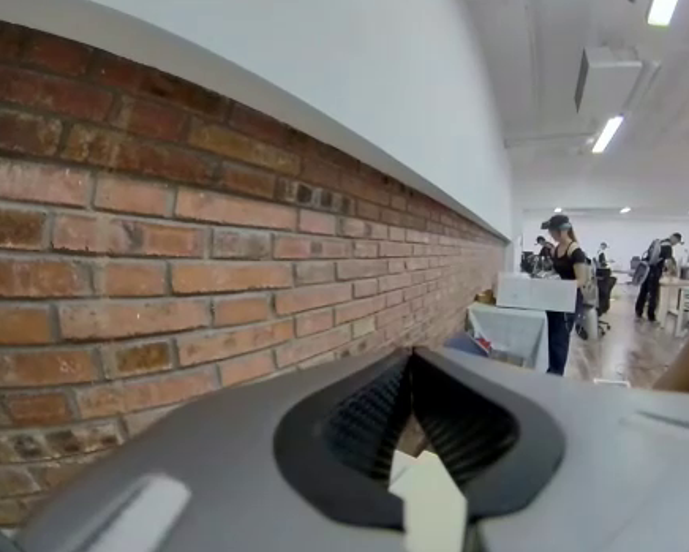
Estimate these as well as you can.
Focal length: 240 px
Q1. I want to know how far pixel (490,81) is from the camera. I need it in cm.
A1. 152.8 centimetres

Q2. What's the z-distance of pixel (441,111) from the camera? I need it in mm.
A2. 680 millimetres

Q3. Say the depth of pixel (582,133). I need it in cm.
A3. 174.0 centimetres

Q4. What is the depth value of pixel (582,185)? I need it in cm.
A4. 272.0 centimetres

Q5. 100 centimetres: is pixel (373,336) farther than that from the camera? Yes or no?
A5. no

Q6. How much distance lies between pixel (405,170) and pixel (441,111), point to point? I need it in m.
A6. 0.369 metres

